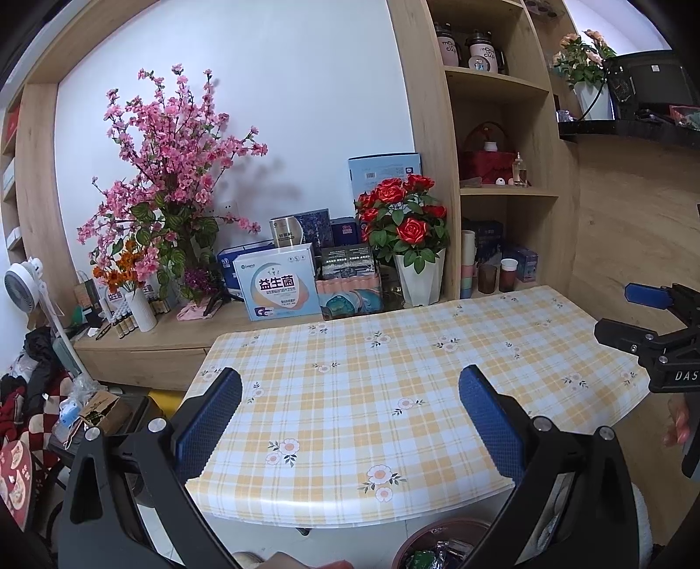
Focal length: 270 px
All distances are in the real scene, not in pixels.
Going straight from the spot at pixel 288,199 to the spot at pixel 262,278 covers 37.9 centimeters.
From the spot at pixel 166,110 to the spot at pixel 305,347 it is 100.1 centimeters.
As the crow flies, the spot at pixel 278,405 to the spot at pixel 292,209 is 79.8 centimeters.
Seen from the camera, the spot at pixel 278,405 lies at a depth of 52.9 centimeters.
